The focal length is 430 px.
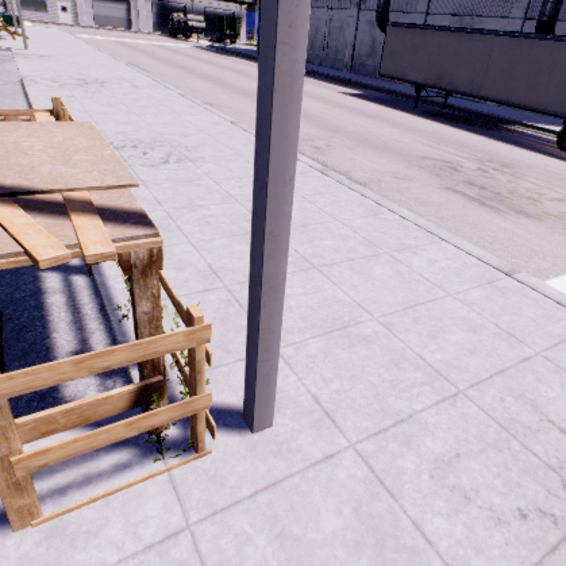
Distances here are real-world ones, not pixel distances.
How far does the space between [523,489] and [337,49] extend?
1684 inches

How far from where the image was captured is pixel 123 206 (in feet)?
9.39

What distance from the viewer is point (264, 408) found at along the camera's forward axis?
10.8ft

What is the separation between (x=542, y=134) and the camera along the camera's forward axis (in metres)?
19.2

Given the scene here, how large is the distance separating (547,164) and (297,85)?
49.1 feet

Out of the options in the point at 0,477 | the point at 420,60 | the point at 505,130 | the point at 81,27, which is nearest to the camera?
the point at 0,477

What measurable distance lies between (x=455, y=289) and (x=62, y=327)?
14.9 ft

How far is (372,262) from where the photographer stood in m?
5.95

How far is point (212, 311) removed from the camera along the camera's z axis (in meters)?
4.71

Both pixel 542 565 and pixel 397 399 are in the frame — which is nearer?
pixel 542 565

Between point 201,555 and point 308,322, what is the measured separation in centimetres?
244

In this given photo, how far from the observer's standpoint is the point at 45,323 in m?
4.60

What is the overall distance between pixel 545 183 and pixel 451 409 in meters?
10.7

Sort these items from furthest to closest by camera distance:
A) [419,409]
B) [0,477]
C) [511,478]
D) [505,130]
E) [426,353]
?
[505,130] → [426,353] → [419,409] → [511,478] → [0,477]

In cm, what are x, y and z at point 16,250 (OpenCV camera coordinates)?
(-130, -17, 227)

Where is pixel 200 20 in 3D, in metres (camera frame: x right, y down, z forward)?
(-10.81, -35.25, 57.63)

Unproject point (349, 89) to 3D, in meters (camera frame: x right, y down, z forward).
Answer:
(4.42, -12.71, 27.46)

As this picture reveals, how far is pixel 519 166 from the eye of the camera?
13012mm

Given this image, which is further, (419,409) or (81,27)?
(81,27)

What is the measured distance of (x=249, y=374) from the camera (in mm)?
3178

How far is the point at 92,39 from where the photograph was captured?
41.6 meters

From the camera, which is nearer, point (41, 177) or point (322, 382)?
point (41, 177)

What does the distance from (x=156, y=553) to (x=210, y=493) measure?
17.3 inches
